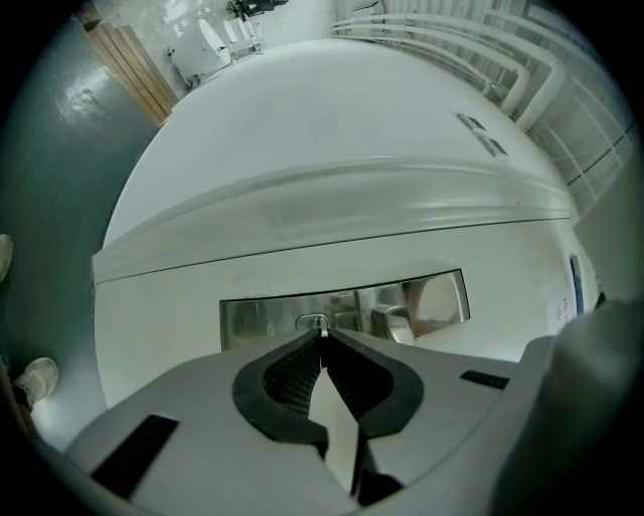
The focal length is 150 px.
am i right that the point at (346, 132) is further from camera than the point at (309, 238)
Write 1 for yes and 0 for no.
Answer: 1
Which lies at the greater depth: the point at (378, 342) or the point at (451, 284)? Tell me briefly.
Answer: The point at (451, 284) is deeper.
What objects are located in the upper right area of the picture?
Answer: White pipes
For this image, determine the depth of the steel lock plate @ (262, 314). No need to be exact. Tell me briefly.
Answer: It's 17 centimetres away.
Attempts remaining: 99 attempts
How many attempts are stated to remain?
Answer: 99 attempts
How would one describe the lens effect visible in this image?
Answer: Strong fisheye distortion with dark corners
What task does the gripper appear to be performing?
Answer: The gripper appears to be working at a metal fitting on the front of a large white unit.
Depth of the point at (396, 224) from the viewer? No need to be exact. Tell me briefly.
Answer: Approximately 18 centimetres.
